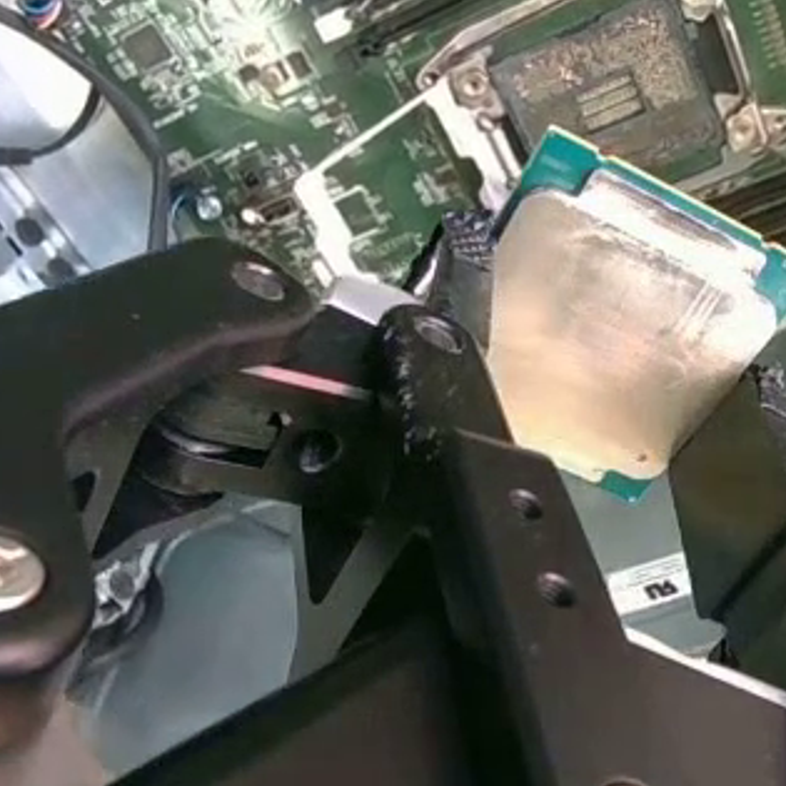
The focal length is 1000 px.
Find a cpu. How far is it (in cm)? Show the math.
Location: (637, 325)
Opposite edges: (489, 232), (724, 392)
Apparent size = √((724 − 489)² + (392 − 232)²) = 284 px
Physical size ≈ 4.3 cm
Depth = focal length × physical size ÷ apparent size = 1000 × 4.3 ÷ 284 = 15.1 cm
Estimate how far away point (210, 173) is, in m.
0.321
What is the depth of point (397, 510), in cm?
9.5
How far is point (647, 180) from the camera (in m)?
0.138
